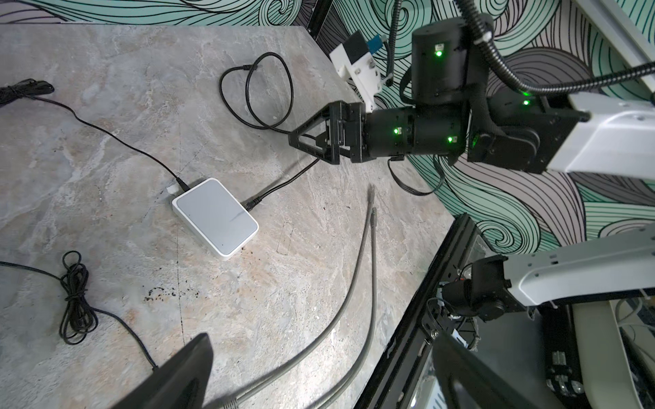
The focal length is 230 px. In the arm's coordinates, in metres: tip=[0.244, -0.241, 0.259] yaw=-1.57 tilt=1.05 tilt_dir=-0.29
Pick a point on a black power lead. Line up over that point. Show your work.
Black power lead: pixel (78, 324)
Where the gripper would land: (231, 348)
Error right in the image ~ -0.154 m
Error up in the image ~ 0.021 m
Image right, in the arm's axes = (cos(yaw), sin(yaw)) = (cos(-1.57), sin(-1.57)) = (0.001, -1.000)
Image up, in the arm's axes = (-sin(yaw), cos(yaw)) = (1.000, 0.001)
Move = error right * image right + error up * image up = -0.154 * (0.001, -1.000) + 0.021 * (1.000, 0.001) = (0.021, 0.154) m
Goal = tip + move = (0.244, -0.241) + (0.021, 0.154) = (0.265, -0.087) m
Length of the move = sqrt(0.021**2 + 0.154**2) = 0.155 m
Already lined up (within 0.02 m)? 0.155 >= 0.02, so no
